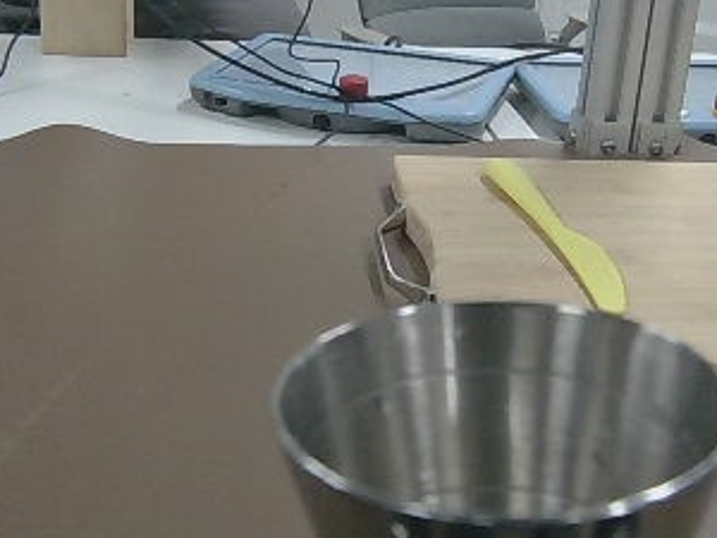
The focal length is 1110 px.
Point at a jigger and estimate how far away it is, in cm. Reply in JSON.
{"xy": [505, 462], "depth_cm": 14.5}
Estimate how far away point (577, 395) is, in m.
0.14
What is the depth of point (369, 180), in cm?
65.2
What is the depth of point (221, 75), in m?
1.11
